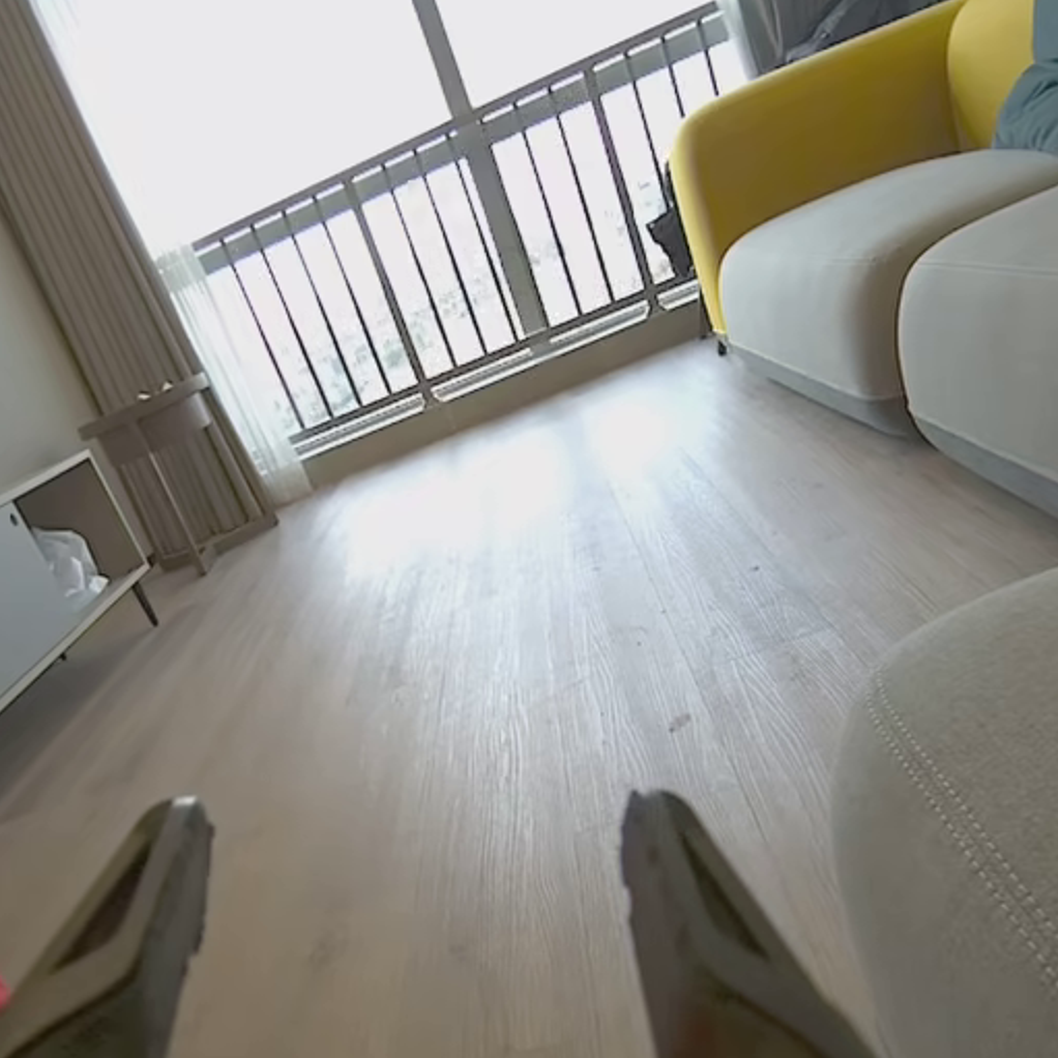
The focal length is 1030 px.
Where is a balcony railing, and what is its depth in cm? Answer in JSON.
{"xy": [439, 259], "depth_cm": 343.3}
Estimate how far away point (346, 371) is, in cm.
355.7
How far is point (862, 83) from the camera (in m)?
2.241
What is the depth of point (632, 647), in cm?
141.3
